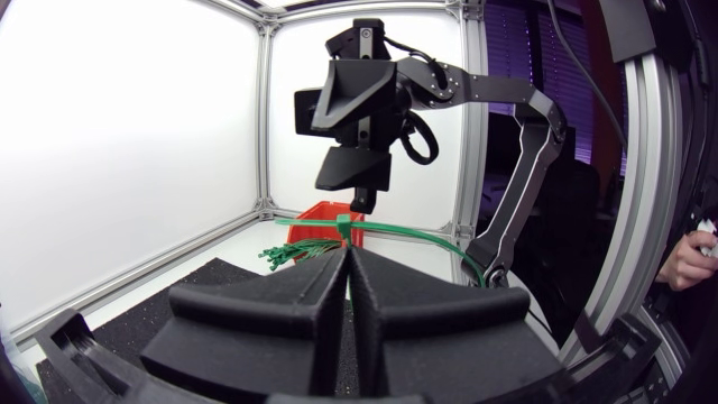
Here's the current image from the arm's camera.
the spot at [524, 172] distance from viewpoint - 34 cm.
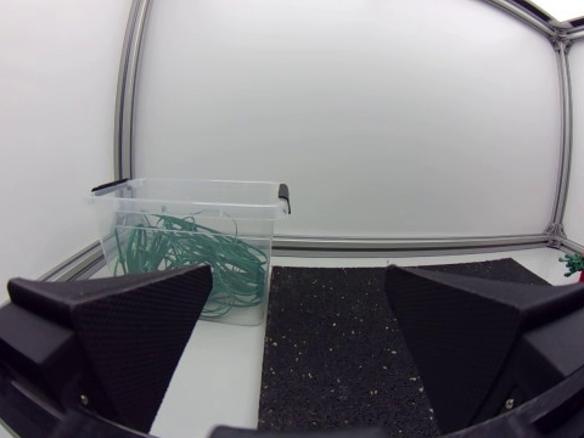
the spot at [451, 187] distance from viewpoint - 63 cm.
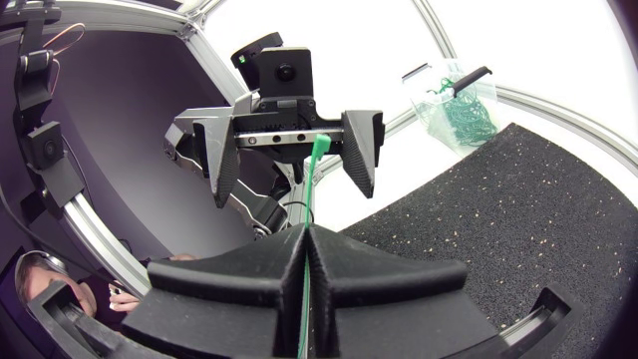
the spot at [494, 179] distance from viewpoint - 32 cm.
